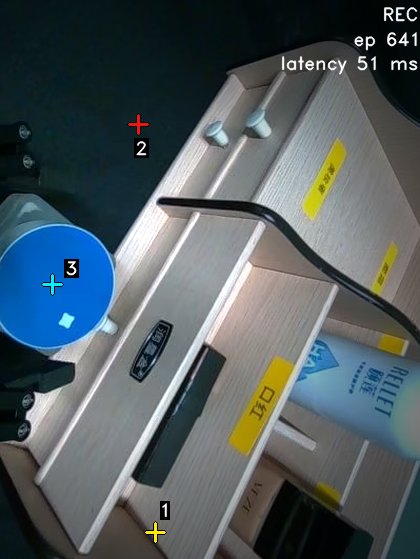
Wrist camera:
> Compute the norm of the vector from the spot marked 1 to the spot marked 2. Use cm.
Roughly 22.1 cm in a straight line.
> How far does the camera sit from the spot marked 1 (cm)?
21.0 cm, roughly.
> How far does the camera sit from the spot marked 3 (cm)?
About 17.1 cm.
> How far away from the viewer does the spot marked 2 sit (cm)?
The spot marked 2 sits about 24.1 cm away.
